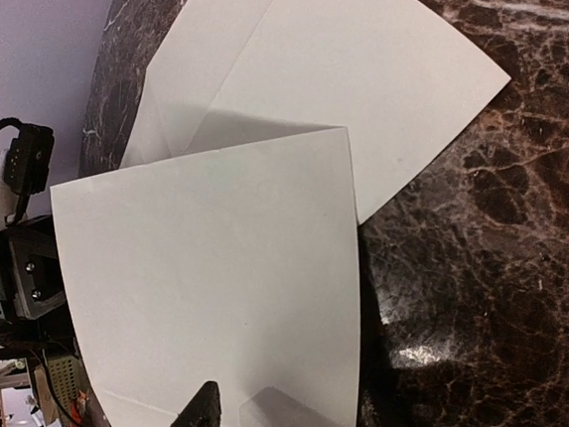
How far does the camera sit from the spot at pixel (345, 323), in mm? 103
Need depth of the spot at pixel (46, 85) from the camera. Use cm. 43
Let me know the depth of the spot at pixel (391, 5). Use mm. 85
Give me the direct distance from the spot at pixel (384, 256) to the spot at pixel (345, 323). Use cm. 3
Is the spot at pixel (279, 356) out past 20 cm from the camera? No
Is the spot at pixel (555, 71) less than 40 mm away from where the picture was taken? No
